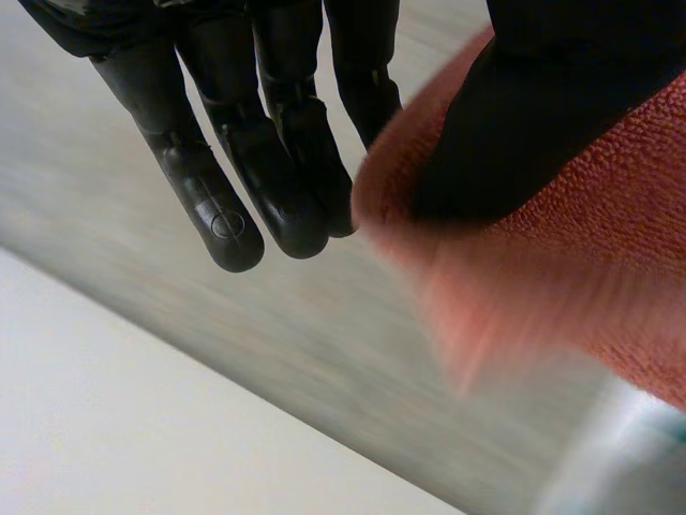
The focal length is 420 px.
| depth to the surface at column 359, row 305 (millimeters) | 605 |
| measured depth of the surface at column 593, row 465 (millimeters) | 533 |
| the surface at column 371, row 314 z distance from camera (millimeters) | 603 |
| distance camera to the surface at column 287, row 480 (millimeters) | 539 |
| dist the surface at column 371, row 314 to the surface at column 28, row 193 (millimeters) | 591 |
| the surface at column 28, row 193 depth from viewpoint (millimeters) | 681 |
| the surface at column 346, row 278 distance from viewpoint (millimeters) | 606 |
